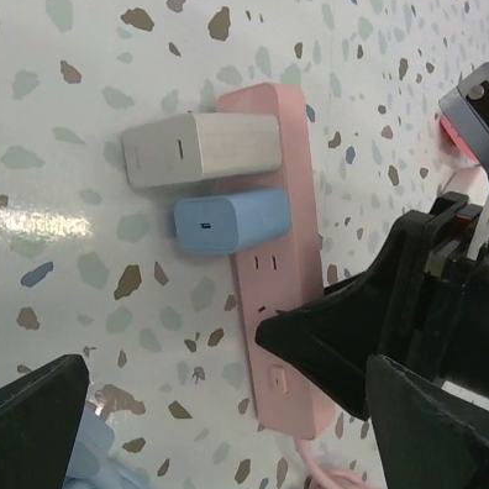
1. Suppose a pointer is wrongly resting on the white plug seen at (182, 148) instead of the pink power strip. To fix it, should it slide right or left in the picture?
right
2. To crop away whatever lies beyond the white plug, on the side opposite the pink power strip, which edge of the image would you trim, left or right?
left
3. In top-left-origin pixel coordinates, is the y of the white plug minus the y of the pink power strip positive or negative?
negative
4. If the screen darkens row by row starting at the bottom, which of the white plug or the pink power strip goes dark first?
the pink power strip
